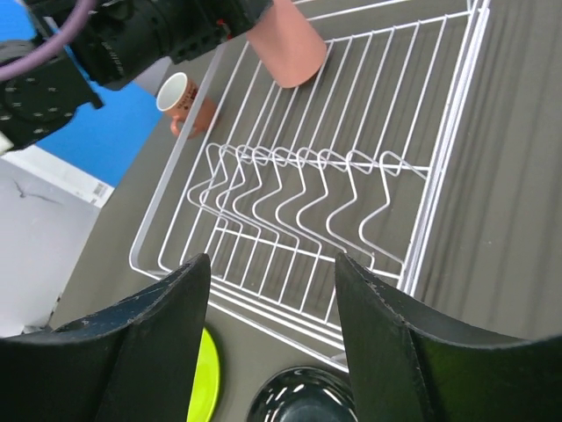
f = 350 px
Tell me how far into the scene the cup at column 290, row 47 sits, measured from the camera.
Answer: 43.6 centimeters
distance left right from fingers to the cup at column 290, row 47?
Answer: right 1.7 centimeters
